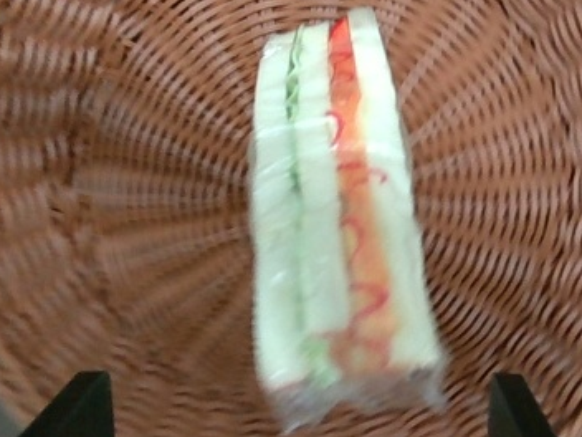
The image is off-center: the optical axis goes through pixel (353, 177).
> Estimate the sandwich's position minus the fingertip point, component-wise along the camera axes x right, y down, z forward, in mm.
(6, -41, 17)
